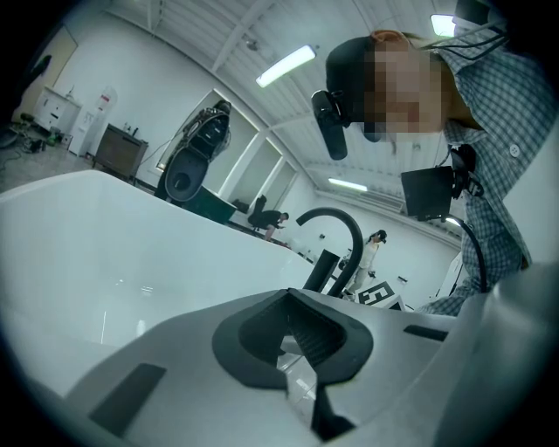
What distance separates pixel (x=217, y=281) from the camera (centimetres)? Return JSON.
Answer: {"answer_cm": 79.1}
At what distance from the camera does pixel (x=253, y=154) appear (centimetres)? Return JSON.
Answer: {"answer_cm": 342.4}
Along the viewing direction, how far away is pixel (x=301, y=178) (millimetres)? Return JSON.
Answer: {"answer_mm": 4664}
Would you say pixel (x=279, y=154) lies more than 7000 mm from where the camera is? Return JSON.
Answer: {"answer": false}
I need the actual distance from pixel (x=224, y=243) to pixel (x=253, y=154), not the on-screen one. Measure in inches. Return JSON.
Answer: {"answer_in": 132.6}
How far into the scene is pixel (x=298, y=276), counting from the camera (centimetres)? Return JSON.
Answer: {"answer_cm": 122.1}
